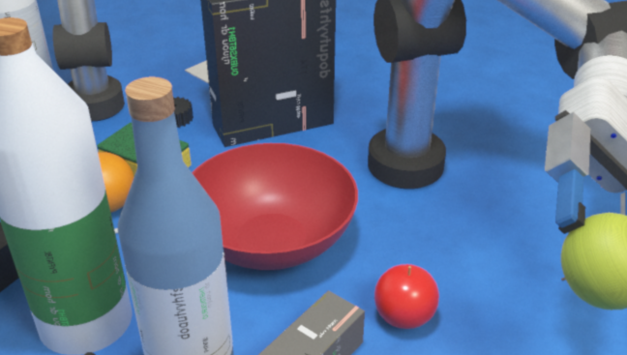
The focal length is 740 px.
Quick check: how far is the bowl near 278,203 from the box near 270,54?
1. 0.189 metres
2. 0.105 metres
1
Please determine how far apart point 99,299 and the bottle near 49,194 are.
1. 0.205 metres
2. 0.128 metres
2
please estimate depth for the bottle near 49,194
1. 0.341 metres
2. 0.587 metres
2
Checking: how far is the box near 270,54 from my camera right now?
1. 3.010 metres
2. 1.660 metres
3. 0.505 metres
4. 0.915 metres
4
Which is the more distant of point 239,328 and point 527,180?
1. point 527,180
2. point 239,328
1
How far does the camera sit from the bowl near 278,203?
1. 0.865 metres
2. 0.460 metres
1
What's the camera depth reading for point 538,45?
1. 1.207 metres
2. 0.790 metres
1
